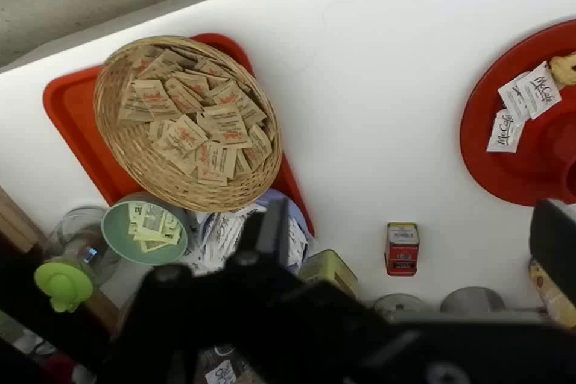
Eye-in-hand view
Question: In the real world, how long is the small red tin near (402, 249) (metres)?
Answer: 0.083 metres.

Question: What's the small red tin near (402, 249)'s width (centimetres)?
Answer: 4.8 centimetres.

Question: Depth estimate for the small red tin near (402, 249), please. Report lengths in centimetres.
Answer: 65.1 centimetres.

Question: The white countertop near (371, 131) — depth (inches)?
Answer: 23.2 inches.

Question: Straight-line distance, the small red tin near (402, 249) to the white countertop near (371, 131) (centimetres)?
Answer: 18.7 centimetres.

